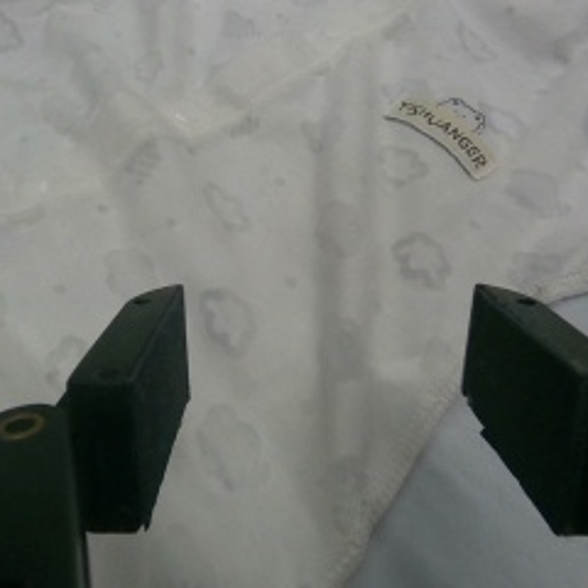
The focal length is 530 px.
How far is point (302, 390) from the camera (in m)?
0.13
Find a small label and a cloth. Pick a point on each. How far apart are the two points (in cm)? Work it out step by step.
Small label: at (444, 135), depth ≈ 17.5 cm
Cloth: at (251, 184), depth ≈ 16.8 cm
Difference across the image ≈ 6.6 cm
Depth difference = 17.5 - 16.8 = 0.7 cm
Straight-line distance = sqrt(difference across the image^2 + depth difference^2) = sqrt(6.6^2 + 0.7^2) = 6.6 cm
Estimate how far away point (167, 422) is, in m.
0.08
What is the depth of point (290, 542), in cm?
11.6
